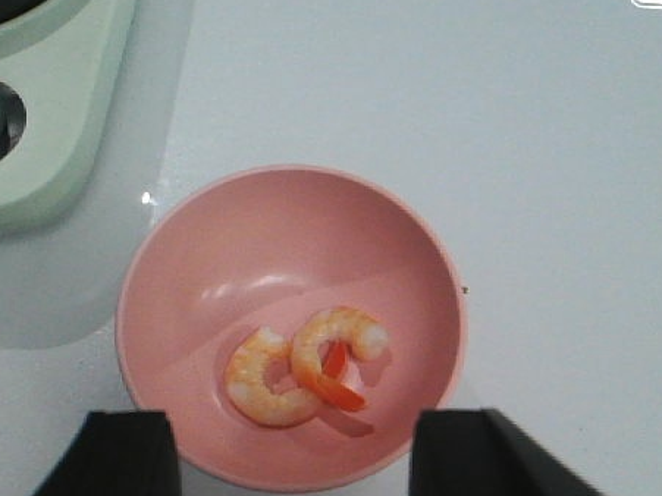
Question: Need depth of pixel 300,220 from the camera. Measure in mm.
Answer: Around 328mm

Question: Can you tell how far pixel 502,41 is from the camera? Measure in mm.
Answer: Around 423mm

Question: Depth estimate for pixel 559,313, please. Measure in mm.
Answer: Around 349mm

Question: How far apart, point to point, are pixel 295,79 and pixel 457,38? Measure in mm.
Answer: Around 96mm

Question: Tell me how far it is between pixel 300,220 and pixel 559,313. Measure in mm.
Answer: Around 130mm

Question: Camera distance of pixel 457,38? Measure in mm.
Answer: Around 423mm

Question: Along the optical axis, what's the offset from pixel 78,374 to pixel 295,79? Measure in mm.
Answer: Around 81mm

